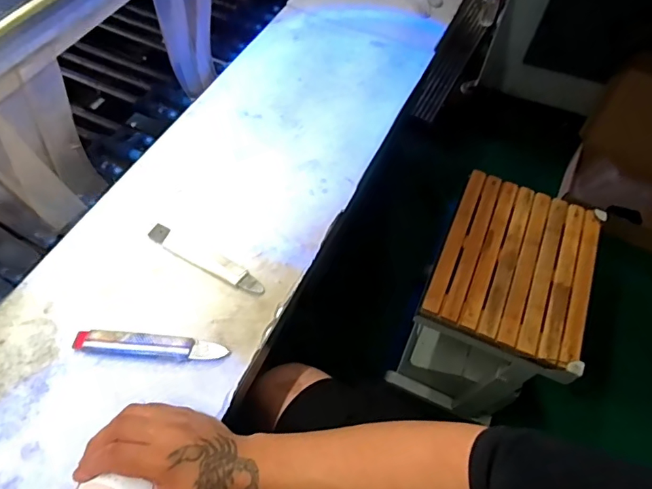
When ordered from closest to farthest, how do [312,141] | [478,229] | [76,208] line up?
[76,208], [312,141], [478,229]

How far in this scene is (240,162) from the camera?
26.71 inches

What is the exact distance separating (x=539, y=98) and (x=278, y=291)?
1508mm

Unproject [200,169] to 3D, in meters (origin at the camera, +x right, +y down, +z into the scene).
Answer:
(-0.181, -0.108, 0.671)

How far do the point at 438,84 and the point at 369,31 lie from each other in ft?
3.515

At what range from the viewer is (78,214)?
2.076 feet

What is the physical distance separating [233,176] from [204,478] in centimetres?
39.6

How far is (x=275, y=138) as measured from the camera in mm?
706

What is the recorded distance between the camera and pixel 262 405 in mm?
657

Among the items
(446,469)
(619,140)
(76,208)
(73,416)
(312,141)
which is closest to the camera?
(446,469)

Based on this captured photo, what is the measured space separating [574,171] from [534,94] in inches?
12.45

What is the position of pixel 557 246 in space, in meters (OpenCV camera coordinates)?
(0.458, 0.005, 0.926)

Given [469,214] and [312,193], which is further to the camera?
[469,214]

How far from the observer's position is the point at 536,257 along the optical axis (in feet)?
2.992

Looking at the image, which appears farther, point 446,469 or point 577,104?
point 577,104

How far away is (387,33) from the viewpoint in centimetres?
85.1

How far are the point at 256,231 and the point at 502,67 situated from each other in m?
1.459

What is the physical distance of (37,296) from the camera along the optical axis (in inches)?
21.86

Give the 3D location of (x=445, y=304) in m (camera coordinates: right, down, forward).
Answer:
(0.216, 0.108, 0.843)

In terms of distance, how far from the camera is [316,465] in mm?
415

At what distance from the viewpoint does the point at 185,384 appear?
506mm

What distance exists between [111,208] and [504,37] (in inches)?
59.57
